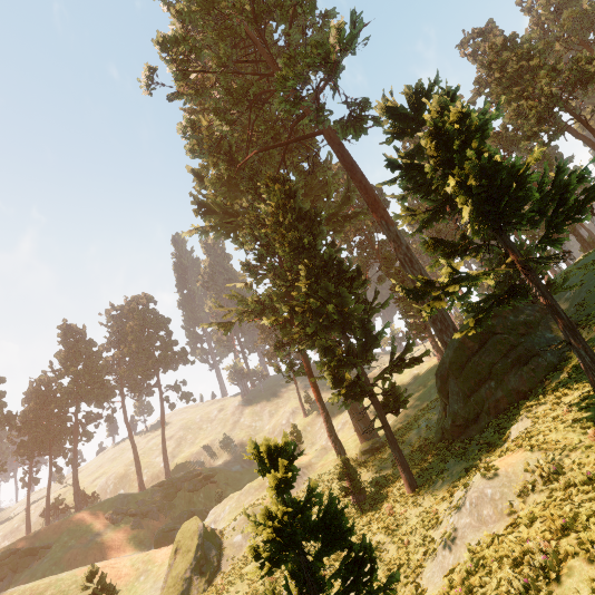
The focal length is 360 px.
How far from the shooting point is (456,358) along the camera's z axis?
22213 millimetres

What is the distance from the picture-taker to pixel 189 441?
77999mm

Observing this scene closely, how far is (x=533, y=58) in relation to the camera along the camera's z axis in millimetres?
33393

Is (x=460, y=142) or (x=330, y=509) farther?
(x=460, y=142)

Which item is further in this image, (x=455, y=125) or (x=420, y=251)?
(x=420, y=251)

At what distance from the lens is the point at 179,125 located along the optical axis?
3594 centimetres

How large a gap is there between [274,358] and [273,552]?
5867 cm

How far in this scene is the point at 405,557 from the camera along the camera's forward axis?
15.3 meters

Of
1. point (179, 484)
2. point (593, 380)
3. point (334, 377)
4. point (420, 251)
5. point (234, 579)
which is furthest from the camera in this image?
point (420, 251)

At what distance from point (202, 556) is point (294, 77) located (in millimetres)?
35102

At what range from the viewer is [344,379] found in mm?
21607

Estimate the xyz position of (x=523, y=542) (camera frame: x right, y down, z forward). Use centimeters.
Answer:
(561, 605, 883)

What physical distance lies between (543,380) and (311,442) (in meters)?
43.3

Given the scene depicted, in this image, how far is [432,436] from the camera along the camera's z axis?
28.9 metres

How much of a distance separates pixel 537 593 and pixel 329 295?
1738 centimetres

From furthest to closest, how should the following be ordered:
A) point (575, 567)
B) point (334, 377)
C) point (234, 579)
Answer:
point (234, 579) → point (334, 377) → point (575, 567)

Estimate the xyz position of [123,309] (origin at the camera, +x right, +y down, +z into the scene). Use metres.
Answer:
(-36.12, 2.29, 75.78)

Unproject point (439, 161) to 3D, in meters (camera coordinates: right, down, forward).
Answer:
(6.00, -5.76, 14.59)

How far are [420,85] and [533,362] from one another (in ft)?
53.1

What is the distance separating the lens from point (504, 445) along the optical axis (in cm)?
1686

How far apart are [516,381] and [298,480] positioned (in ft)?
78.3

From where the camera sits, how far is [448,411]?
23198mm

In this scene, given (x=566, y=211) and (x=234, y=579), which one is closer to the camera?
(x=566, y=211)
